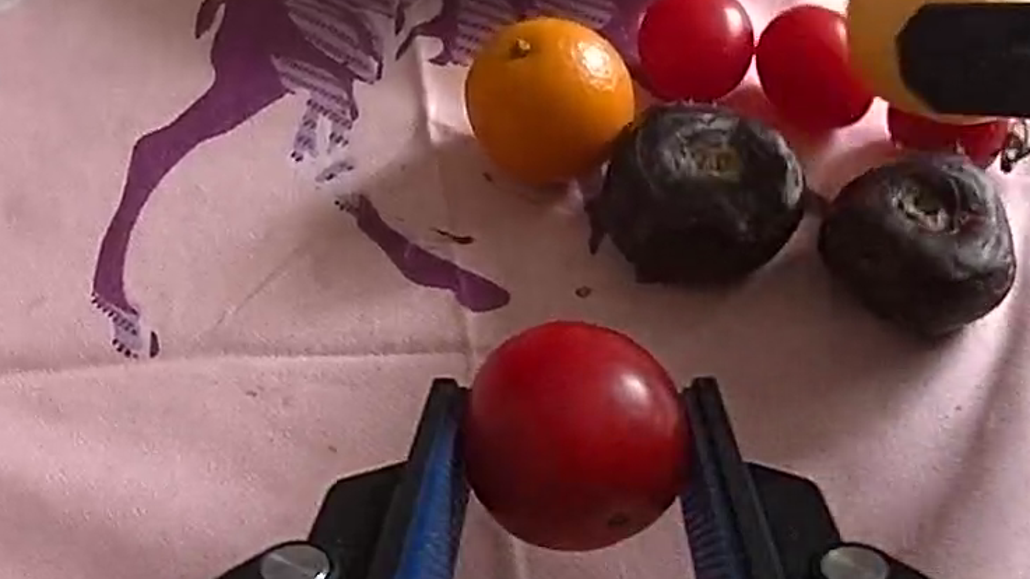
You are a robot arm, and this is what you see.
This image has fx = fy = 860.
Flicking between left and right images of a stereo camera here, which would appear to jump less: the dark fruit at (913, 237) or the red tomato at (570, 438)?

The dark fruit

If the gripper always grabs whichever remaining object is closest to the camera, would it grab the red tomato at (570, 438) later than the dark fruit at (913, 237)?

No

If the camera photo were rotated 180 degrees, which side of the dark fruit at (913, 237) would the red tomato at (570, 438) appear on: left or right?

Right

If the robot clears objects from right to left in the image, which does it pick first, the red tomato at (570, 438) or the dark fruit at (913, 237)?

The dark fruit

